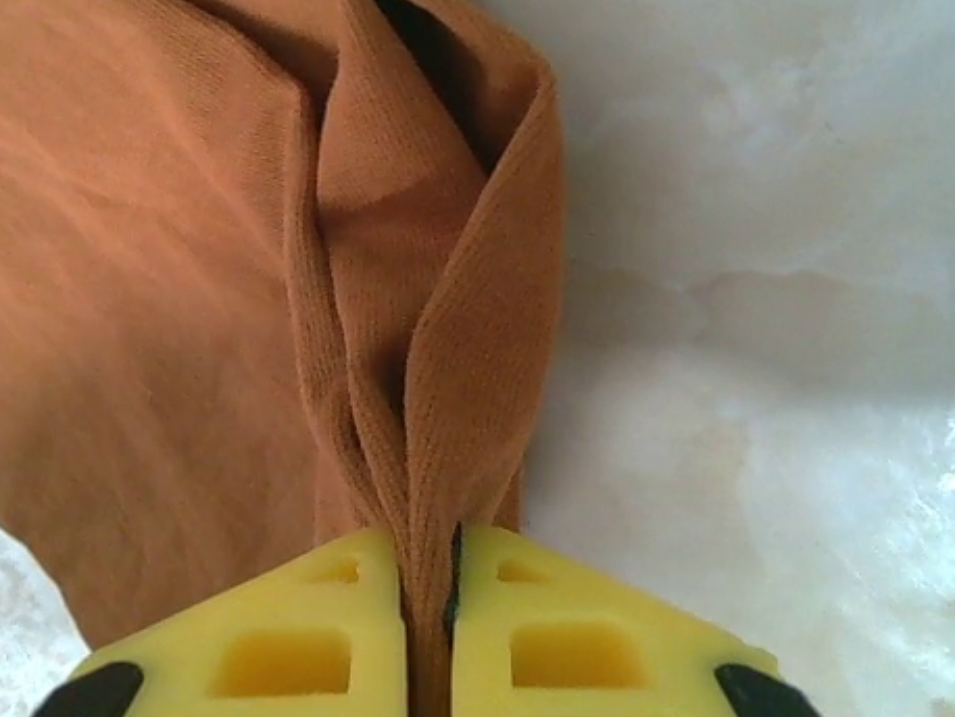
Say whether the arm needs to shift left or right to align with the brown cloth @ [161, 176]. left
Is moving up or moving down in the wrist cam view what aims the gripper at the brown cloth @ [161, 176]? up
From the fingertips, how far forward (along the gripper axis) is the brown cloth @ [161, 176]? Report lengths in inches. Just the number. 3.0
